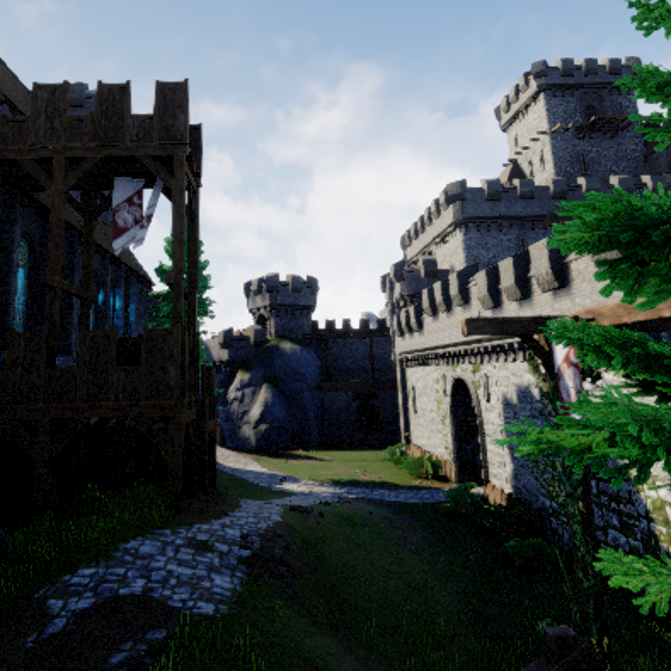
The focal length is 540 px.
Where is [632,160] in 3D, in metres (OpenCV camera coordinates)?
(30.73, -18.52, 58.51)

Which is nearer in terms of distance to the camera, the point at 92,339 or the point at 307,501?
the point at 92,339

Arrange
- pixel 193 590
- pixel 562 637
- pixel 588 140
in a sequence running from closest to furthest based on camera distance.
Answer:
pixel 562 637 < pixel 193 590 < pixel 588 140

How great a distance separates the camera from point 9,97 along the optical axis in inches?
915

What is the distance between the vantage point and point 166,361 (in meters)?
15.9

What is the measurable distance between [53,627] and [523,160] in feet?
215

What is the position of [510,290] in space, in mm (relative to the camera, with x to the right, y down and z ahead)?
(7326, -2068, 24137)

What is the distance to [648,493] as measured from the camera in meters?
18.1

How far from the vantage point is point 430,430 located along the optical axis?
42024mm

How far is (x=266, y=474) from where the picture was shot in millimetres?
39757

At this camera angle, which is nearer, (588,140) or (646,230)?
(646,230)

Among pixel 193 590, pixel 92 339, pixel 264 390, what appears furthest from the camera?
pixel 264 390

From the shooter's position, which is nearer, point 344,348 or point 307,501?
point 307,501

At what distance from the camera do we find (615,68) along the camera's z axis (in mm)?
58106

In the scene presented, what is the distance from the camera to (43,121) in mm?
15897

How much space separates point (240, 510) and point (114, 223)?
35.1 ft

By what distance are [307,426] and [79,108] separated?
3436 cm

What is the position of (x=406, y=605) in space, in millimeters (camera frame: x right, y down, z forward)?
(1763, 7054, 15977)

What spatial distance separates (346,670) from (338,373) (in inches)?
2068

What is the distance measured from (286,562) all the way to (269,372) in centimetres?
4244

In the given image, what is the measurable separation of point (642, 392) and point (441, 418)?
35984 millimetres

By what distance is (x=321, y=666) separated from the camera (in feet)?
33.2

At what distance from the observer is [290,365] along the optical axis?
56.1 m
